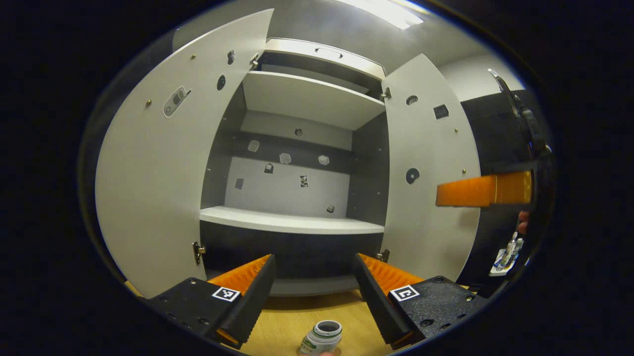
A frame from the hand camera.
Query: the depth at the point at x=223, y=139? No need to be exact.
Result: 39 cm
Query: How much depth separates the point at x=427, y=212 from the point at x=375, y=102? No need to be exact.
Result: 17 cm
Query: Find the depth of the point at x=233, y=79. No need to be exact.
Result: 26 cm
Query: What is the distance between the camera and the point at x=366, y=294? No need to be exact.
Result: 8 cm
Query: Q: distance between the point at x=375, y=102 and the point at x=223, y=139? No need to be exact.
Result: 50 cm
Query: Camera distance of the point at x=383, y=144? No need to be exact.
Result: 47 cm
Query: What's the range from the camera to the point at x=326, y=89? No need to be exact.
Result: 42 cm
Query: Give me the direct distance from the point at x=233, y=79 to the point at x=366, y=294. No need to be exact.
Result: 47 cm
